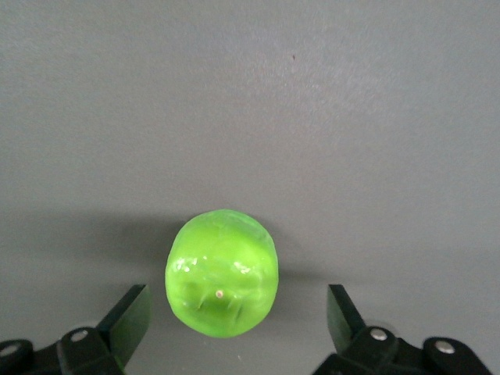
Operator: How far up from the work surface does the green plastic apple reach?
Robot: 78 mm
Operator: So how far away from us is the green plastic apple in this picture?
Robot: 160 mm
